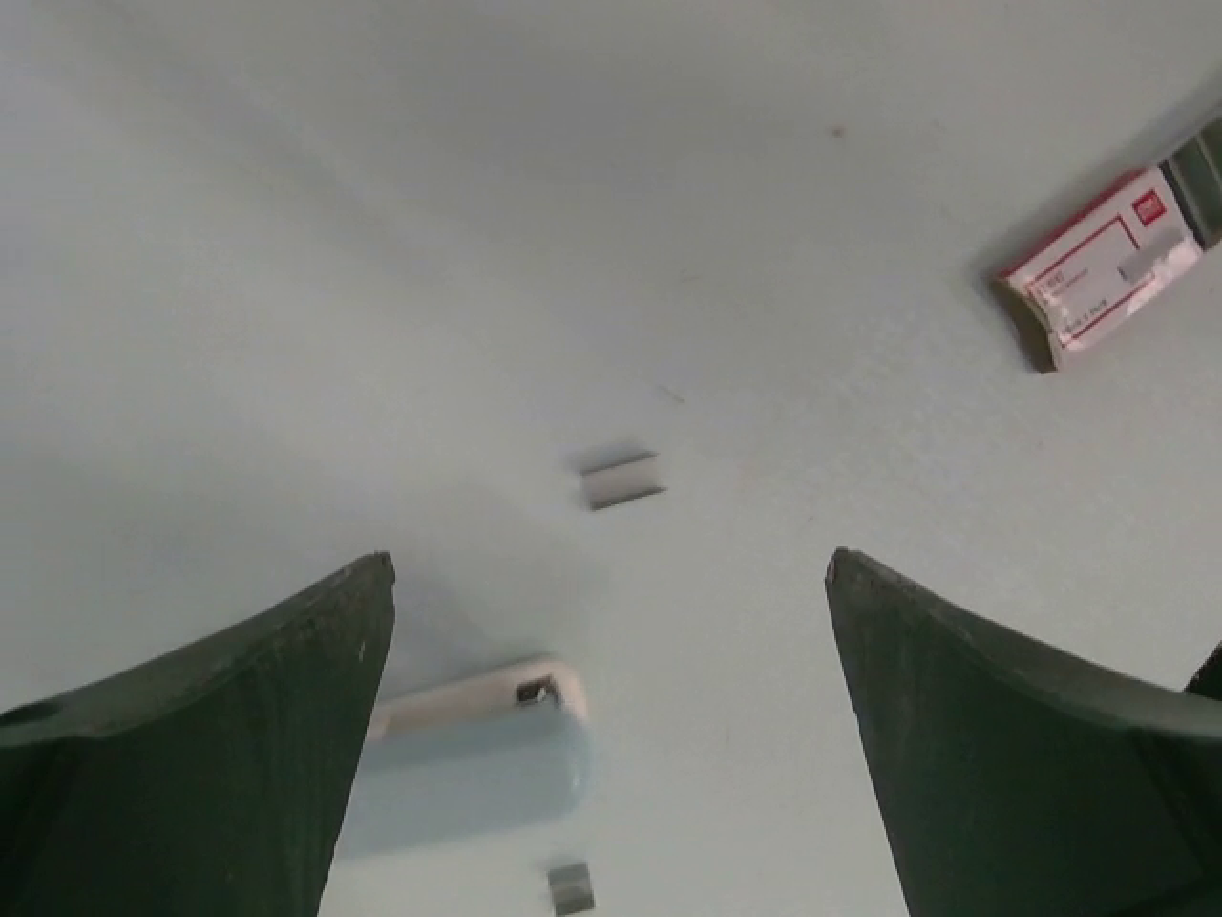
* **breadth of the red-and-white box:** 39mm
* **the red-and-white box span:** 65mm
* **lens-to-red-and-white box distance:** 260mm
